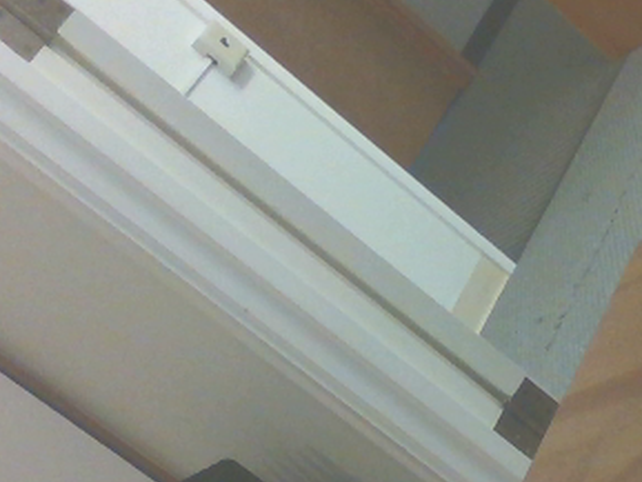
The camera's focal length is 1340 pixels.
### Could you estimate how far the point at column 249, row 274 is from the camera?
approximately 1.77m

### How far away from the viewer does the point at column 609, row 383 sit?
approximately 0.75m

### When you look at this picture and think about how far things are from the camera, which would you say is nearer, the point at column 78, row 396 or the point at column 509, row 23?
the point at column 78, row 396

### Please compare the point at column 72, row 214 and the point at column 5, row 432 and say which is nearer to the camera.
the point at column 72, row 214

